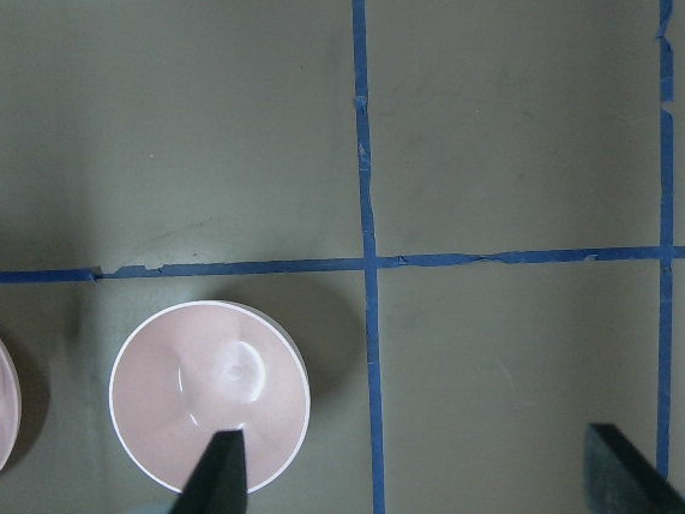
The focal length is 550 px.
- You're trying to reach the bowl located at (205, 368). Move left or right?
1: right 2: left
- 2
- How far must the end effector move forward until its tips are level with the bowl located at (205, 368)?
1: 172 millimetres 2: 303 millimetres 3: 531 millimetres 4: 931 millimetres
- 2
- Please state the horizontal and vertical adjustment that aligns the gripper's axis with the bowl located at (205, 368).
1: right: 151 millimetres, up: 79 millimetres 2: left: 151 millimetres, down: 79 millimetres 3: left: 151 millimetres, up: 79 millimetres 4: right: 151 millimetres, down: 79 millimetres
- 2
